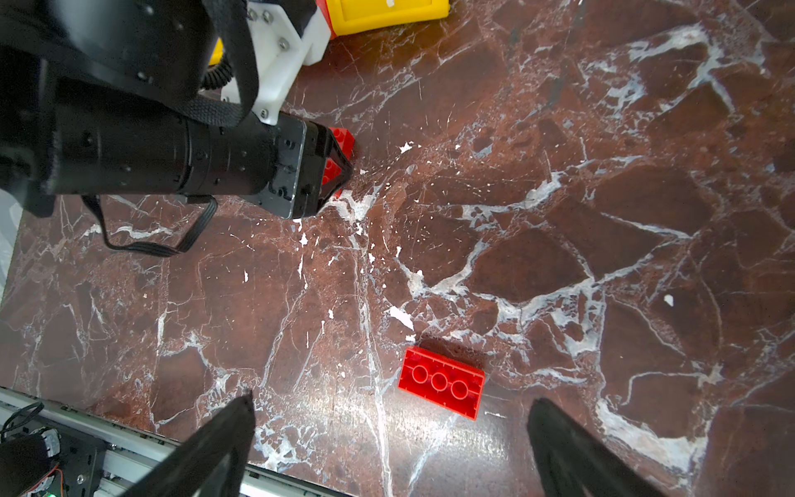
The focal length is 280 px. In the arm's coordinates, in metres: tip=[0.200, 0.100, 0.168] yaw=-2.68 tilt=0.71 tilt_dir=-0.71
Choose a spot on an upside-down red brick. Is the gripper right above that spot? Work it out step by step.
Upside-down red brick: pixel (441, 383)
Where the gripper would land: (447, 346)
Offset right in the image ~ -0.004 m
Offset up in the image ~ -0.025 m
Image right, in the arm's axes = (cos(yaw), sin(yaw)) = (cos(-2.68), sin(-2.68)) = (-0.895, -0.445)
Image up, in the arm's axes = (-sin(yaw), cos(yaw)) = (0.445, -0.895)
Move = offset right * image right + offset up * image up = -0.004 * (-0.895, -0.445) + (-0.025) * (0.445, -0.895) = (-0.008, 0.024) m
New position = tip + move = (0.200, 0.100) + (-0.008, 0.024) = (0.192, 0.124) m
Distance to move = sqrt((-0.008)**2 + 0.024**2) = 0.025 m
Lined up (within 0.02 m)? 0.025 >= 0.02, so no
